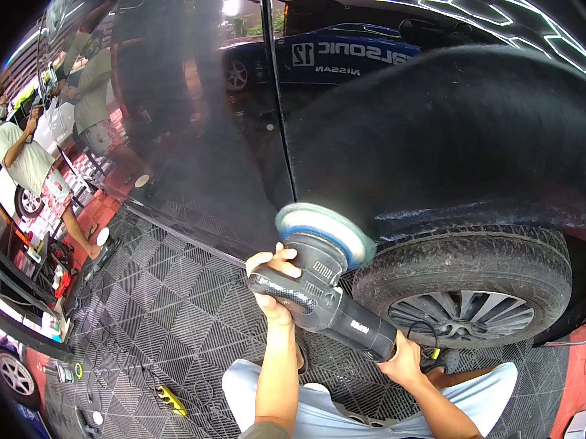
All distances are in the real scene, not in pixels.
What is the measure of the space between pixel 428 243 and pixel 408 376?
10.04 inches

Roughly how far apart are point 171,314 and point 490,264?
121.2 cm

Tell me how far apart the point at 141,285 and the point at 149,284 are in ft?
0.241

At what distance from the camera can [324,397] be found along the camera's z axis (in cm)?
39.4

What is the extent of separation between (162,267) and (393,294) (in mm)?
1166

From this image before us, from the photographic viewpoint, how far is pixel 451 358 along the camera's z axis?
58.5 cm

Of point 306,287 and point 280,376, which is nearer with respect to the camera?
point 306,287

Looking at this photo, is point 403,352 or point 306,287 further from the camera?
point 403,352

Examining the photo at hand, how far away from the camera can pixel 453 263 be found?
30.2 centimetres

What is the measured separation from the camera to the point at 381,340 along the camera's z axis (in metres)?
0.305

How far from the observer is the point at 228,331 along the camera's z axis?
85.6 centimetres

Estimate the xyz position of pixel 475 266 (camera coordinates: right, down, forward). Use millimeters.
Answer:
(299, 75, 274)

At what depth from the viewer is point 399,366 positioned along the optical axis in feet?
1.017

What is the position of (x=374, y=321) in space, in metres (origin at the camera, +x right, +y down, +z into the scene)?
(0.125, 0.161, 0.311)

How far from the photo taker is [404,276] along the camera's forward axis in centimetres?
38.5

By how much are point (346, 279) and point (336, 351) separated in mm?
371

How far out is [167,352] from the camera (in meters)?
0.813

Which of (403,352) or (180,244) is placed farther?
(180,244)

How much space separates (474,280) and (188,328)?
108.6cm

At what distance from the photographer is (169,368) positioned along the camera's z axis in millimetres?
771

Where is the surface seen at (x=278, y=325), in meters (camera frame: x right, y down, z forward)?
(-0.023, 0.154, 0.304)
